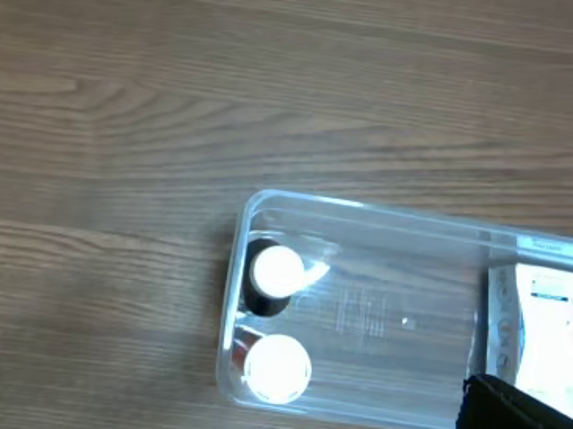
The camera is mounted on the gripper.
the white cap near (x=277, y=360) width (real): 33 mm
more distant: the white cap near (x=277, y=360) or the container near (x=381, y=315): the container
